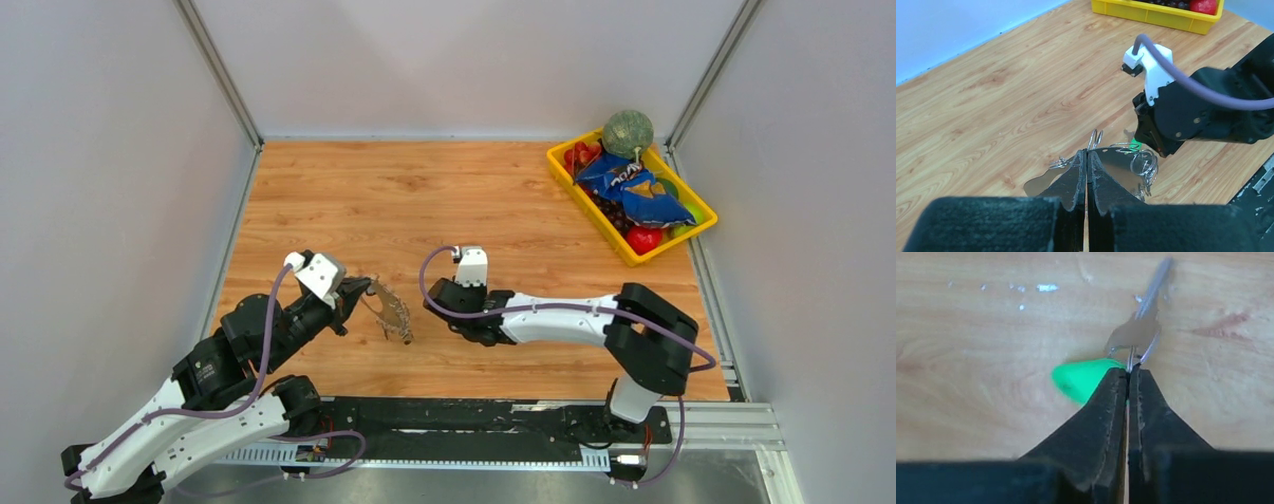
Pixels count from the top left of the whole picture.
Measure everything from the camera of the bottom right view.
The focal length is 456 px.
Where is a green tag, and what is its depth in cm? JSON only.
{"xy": [1080, 378], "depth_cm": 18.3}
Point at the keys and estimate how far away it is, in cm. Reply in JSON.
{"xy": [1145, 314], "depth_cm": 18.4}
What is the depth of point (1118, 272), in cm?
18.4
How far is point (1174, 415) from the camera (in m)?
0.10
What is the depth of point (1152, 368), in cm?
18.6
